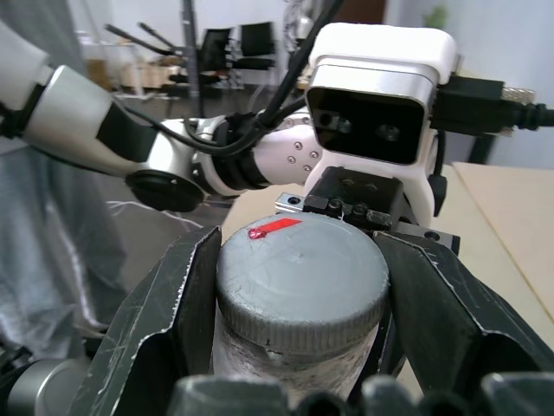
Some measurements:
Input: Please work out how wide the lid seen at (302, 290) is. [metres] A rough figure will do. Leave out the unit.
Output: 0.04
